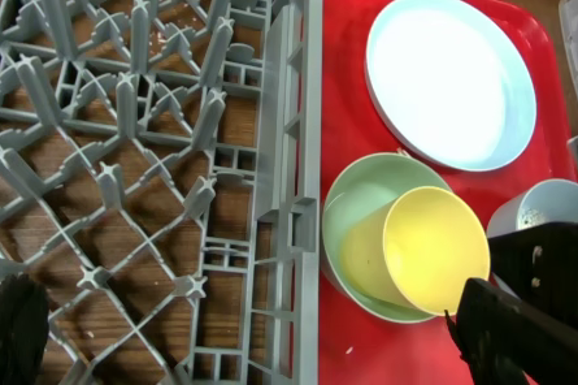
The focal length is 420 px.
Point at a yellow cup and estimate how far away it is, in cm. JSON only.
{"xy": [414, 249], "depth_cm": 31.0}
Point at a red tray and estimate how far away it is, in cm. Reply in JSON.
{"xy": [374, 351], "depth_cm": 31.3}
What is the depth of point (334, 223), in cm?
33.3
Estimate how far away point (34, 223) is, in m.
0.281
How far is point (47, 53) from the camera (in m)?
0.309
